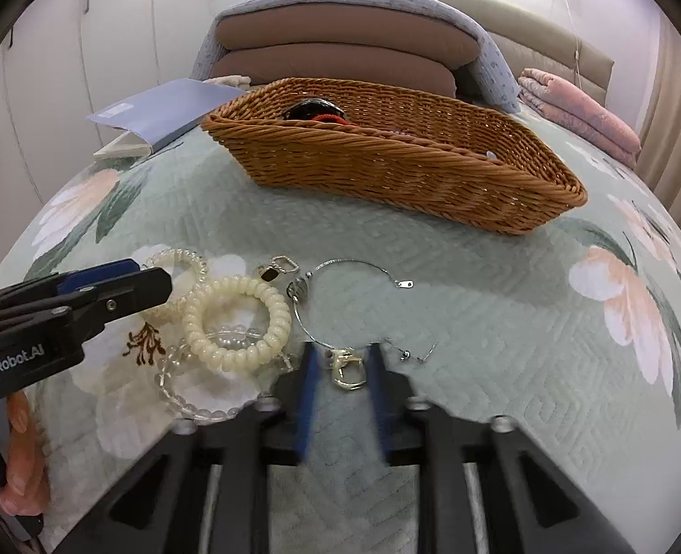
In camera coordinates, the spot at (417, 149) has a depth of 13.6cm.
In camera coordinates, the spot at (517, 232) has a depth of 18.5cm.
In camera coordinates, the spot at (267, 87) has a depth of 22.8cm.
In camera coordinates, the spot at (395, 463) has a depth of 6.7cm.
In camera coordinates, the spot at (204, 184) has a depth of 21.7cm.
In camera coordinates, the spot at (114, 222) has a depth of 18.5cm.
